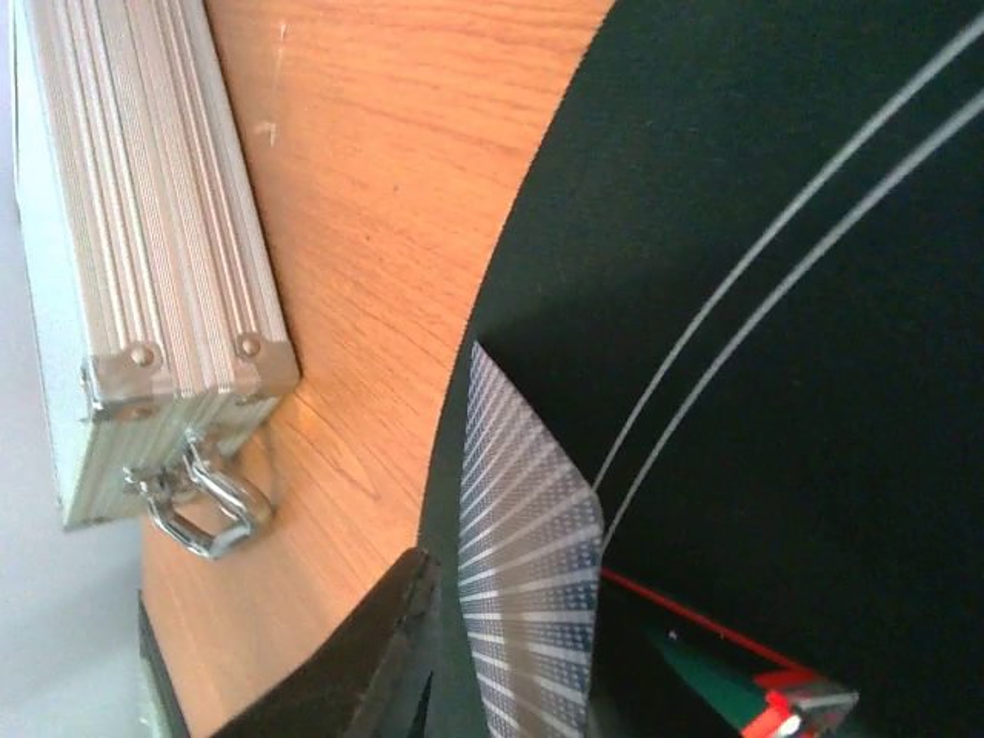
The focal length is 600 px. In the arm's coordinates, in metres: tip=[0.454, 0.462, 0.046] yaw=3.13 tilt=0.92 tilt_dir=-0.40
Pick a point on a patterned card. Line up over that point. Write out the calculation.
Patterned card: pixel (531, 540)
Where the gripper would land: (521, 572)
Gap right in the picture ≈ 0.000 m
Gap up in the picture ≈ 0.005 m
Picture right, in the arm's axes = (cos(yaw), sin(yaw)) = (cos(3.13), sin(3.13)) = (-1.000, 0.012)
Picture up, in the arm's axes = (-sin(yaw), cos(yaw)) = (-0.012, -1.000)
Move = gap right × picture right + gap up × picture up = 0.000 × (-1.000, 0.012) + 0.005 × (-0.012, -1.000) = (0.000, -0.005) m
Goal = tip + move = (0.454, 0.462) + (0.000, -0.005) = (0.454, 0.457) m
Length of the move = √(0.000² + (-0.005)²) = 0.005 m
Already lined up (within 0.02 m)? 0.005 < 0.02, so yes
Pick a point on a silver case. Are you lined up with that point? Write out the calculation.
Silver case: pixel (139, 231)
Where the gripper would land: (521, 572)
Gap right in the picture ≈ -0.162 m
Gap up in the picture ≈ 0.063 m
Picture right, in the arm's axes = (cos(yaw), sin(yaw)) = (cos(3.13), sin(3.13)) = (-1.000, 0.012)
Picture up, in the arm's axes = (-sin(yaw), cos(yaw)) = (-0.012, -1.000)
Move = gap right × picture right + gap up × picture up = -0.162 × (-1.000, 0.012) + 0.063 × (-0.012, -1.000) = (0.161, -0.065) m
Goal = tip + move = (0.454, 0.462) + (0.161, -0.065) = (0.615, 0.397) m
Length of the move = √(0.161² + (-0.065)²) = 0.174 m
Lined up (within 0.02 m)? 0.174 ≥ 0.02, so no
